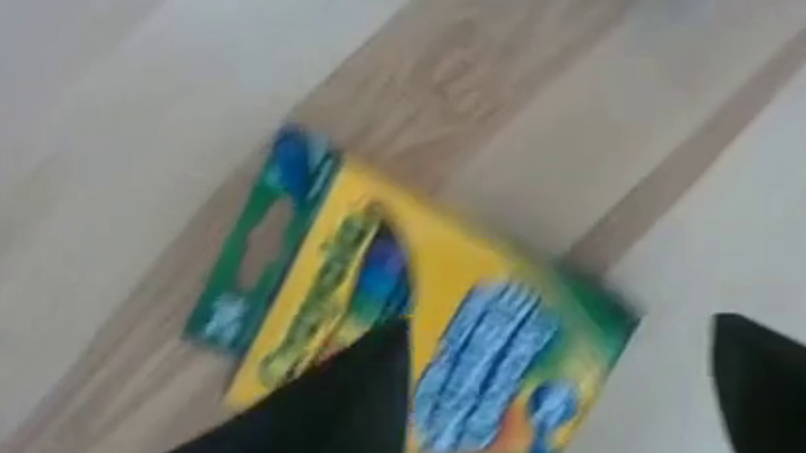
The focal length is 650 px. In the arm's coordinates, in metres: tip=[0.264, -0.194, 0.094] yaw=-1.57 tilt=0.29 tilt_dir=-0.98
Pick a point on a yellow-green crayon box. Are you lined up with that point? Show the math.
Yellow-green crayon box: at (520, 329)
Where the gripper would land: (472, 252)
Offset right in the picture ≈ 0.014 m
Offset up in the picture ≈ -0.023 m
Picture right, in the arm's axes = (cos(yaw), sin(yaw)) = (cos(-1.57), sin(-1.57)) = (0.001, -1.000)
Picture up, in the arm's axes = (-sin(yaw), cos(yaw)) = (1.000, 0.001)
Move = offset right × picture right + offset up × picture up = 0.014 × (0.001, -1.000) + (-0.023) × (1.000, 0.001) = (-0.023, -0.014) m
New position = tip + move = (0.264, -0.194) + (-0.023, -0.014) = (0.241, -0.208) m
Distance to move = √((-0.023)² + (-0.014)²) = 0.027 m
Lined up (within 0.02 m)? 0.027 ≥ 0.02, so no
